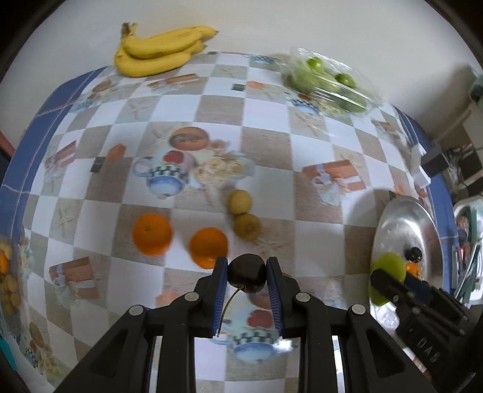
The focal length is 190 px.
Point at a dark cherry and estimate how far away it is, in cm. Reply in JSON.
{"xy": [247, 277], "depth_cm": 11.8}
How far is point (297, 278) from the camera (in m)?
0.182
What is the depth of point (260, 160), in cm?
21.7
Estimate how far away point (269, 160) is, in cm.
21.9
